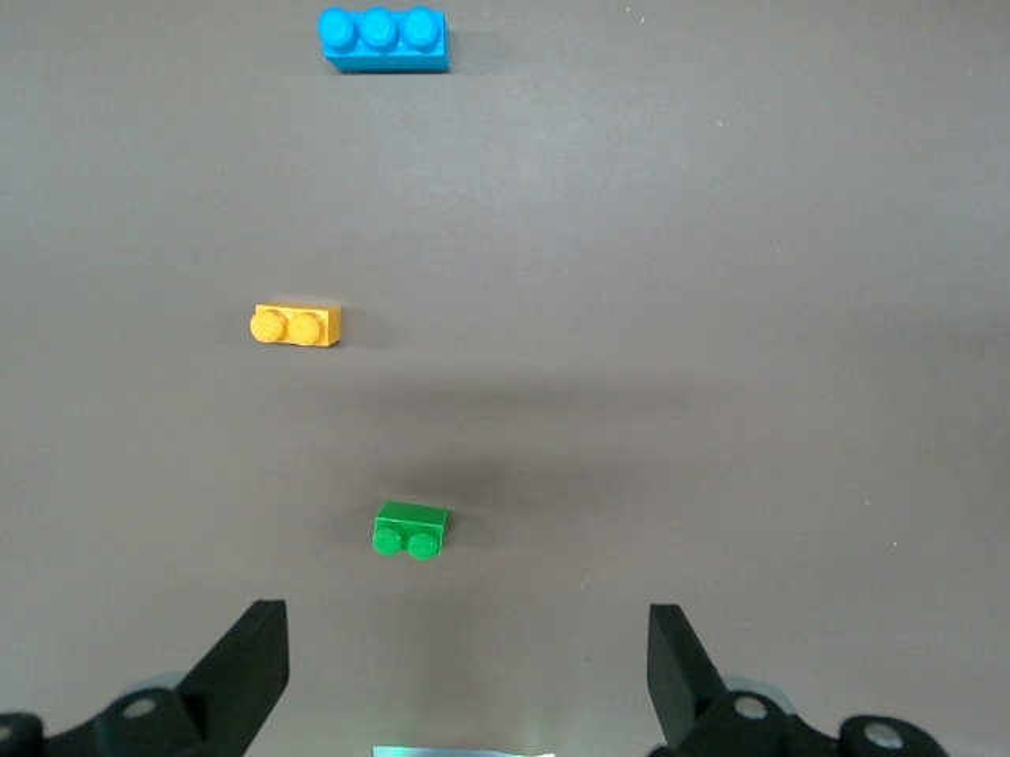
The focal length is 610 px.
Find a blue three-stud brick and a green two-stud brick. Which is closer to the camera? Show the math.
Blue three-stud brick: at (384, 38), depth: about 45.0 cm
Green two-stud brick: at (411, 530), depth: about 54.4 cm
Comparison: 45.0 < 54.4
Closer: blue three-stud brick
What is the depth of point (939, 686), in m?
0.62
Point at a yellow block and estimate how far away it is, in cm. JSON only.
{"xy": [297, 327], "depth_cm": 50.9}
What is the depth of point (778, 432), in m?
0.56
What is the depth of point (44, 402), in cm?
56.5
